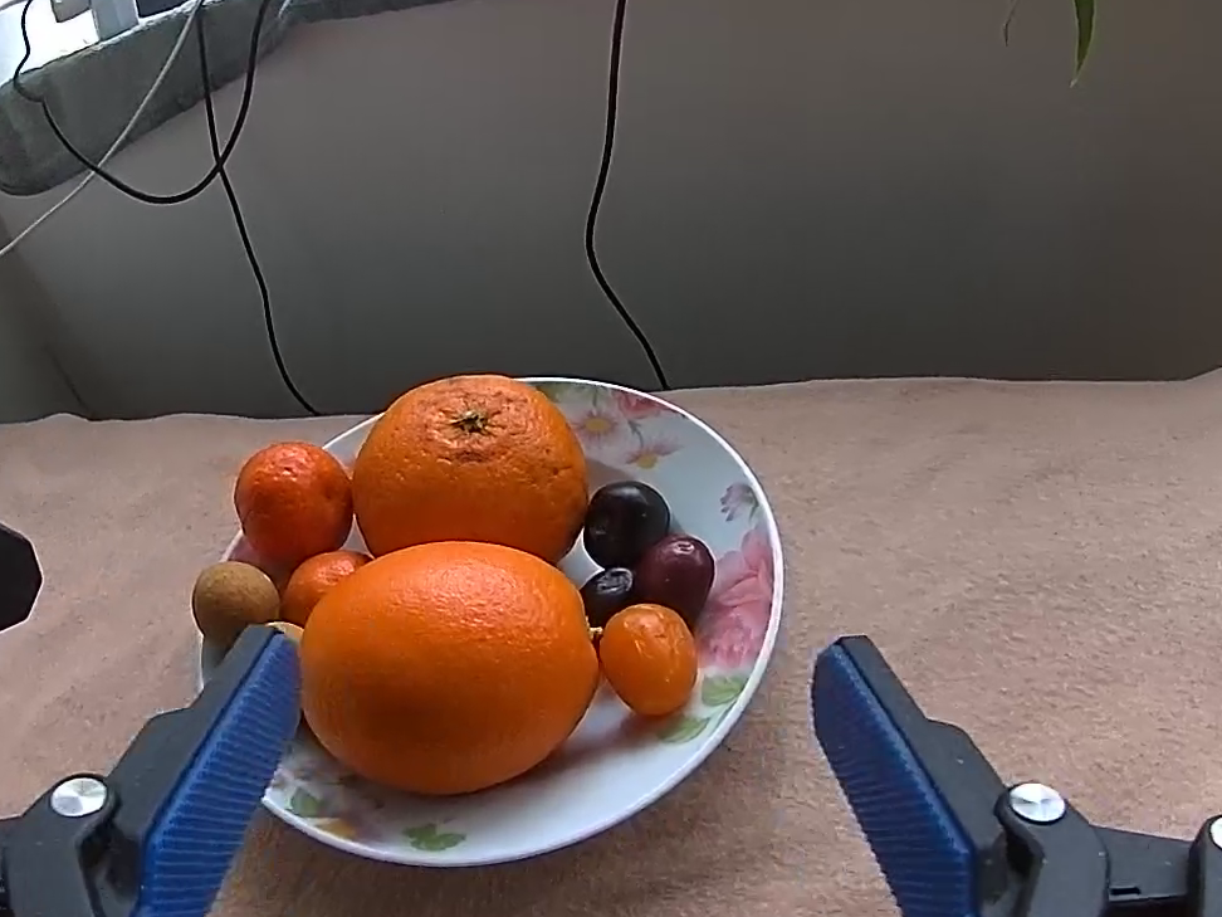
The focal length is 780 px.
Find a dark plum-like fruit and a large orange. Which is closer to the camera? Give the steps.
Dark plum-like fruit: at (625, 512), depth: about 22.4 cm
Large orange: at (451, 666), depth: about 16.2 cm
Comparison: 16.2 < 22.4
Closer: large orange
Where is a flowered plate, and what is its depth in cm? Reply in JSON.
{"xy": [619, 762], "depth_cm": 17.6}
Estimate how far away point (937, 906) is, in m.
0.065
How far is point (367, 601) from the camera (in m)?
0.174
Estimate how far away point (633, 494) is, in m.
0.225
